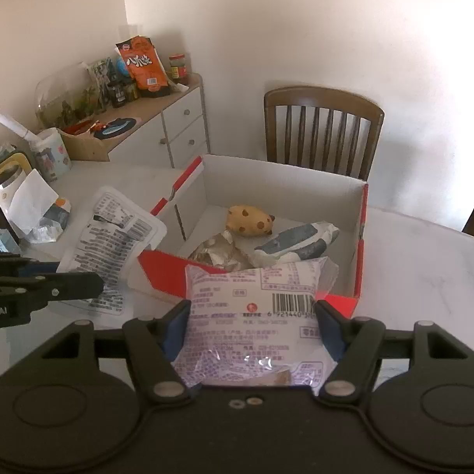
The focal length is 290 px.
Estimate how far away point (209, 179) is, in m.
0.500
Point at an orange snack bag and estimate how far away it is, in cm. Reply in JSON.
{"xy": [143, 67], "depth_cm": 88.1}
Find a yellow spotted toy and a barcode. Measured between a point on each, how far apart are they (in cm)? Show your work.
Yellow spotted toy: at (250, 221), depth ≈ 45.5 cm
Barcode: at (293, 303), depth ≈ 12.5 cm
Gap across the image ≈ 6.0 cm
Depth gap = 45.5 - 12.5 = 33.0 cm
Distance = √(gap across the image² + depth gap²) = √(6.0² + 33.0²) = 33.5 cm
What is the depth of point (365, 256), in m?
0.452
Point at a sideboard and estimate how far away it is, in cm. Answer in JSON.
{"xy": [168, 127], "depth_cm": 95.6}
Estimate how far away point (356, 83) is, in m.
0.921
